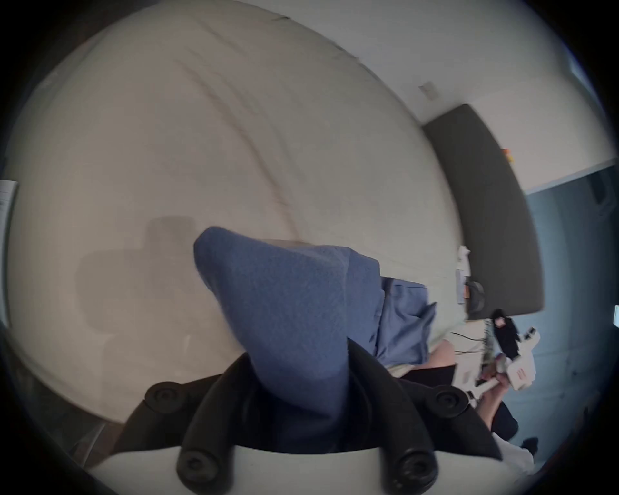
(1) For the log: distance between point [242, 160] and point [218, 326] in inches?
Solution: 7.7 inches
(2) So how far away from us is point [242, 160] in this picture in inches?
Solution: 8.0 inches
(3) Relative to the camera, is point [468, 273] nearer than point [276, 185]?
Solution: no
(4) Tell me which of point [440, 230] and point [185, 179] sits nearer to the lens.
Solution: point [185, 179]
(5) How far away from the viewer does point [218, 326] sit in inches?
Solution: 6.2 inches
